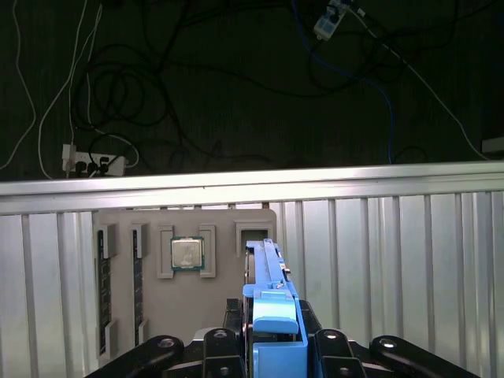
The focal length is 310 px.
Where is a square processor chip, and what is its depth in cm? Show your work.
Position in the image: (187, 253)
Edge pixels: (171, 253), (203, 253)
Apparent size = 203 - 171 = 32 px
Actual size ~ 3.6 cm
Distance = focal length * actual size / apparent size = 310 * 3.6 / 32 = 34.9 cm
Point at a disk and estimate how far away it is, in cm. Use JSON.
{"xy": [270, 272], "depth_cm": 16.9}
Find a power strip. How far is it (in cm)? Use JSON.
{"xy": [90, 164], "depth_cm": 116.0}
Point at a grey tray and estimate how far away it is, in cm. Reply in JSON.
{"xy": [213, 299], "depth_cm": 35.6}
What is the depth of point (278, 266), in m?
0.18
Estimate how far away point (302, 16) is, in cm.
118.8
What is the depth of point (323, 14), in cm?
119.2
